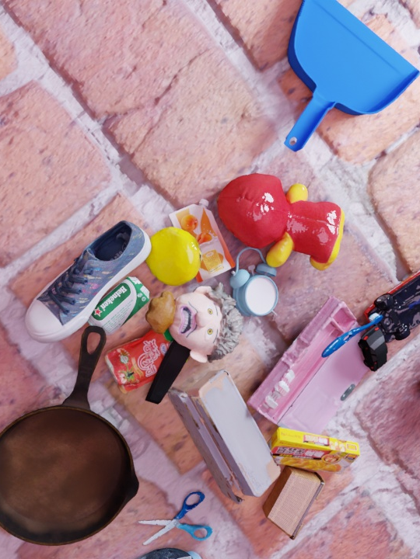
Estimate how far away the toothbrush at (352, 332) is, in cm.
119.2
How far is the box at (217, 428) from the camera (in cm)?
116.7
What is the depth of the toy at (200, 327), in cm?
112.1
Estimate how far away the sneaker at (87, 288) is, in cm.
107.5
